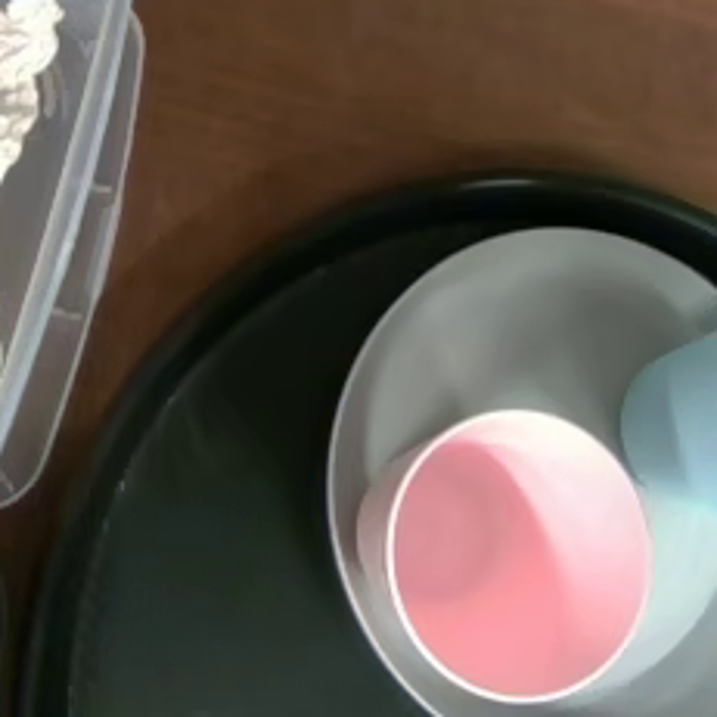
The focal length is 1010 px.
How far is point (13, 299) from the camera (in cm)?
34.5
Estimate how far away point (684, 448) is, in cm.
34.7
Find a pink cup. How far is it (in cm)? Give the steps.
Position in the image: (504, 541)
Opposite edges: (435, 440), (603, 670)
Apparent span = √((603 − 435)² + (670 − 440)²) = 285 px
Physical span ≈ 7.6 cm
Depth = focal length × physical span / apparent span = 1010 × 7.6 / 285 = 26.9 cm
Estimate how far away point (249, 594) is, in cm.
34.3
